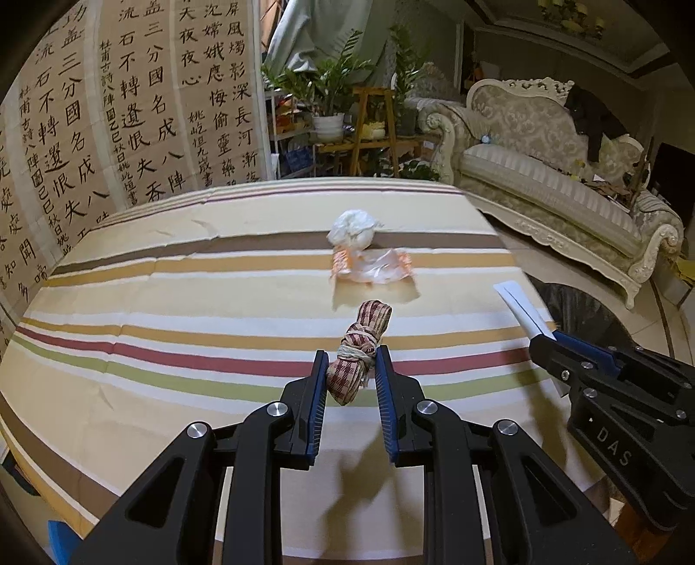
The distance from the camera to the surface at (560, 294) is 322 mm.
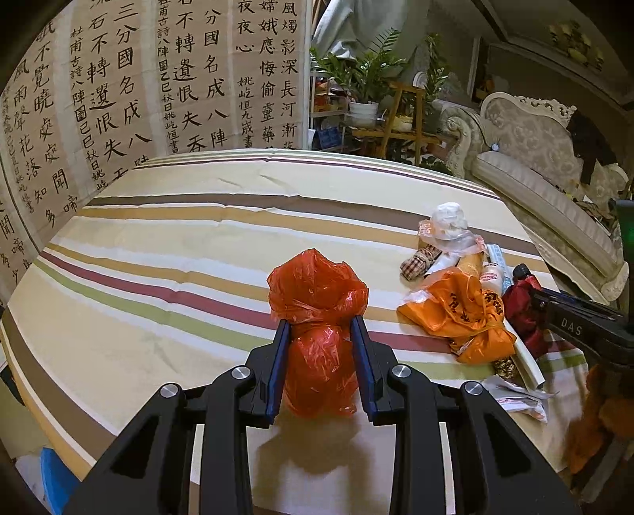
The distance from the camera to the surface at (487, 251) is 214 mm.
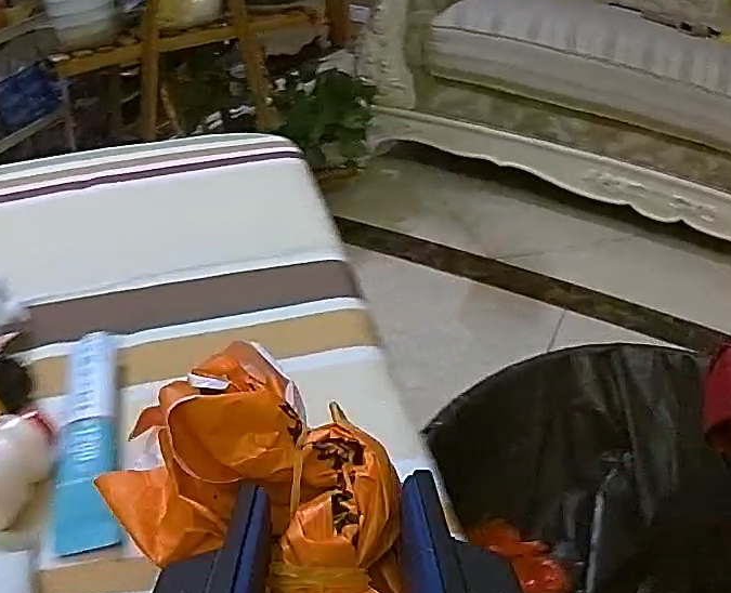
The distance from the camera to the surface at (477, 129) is 1577 mm.
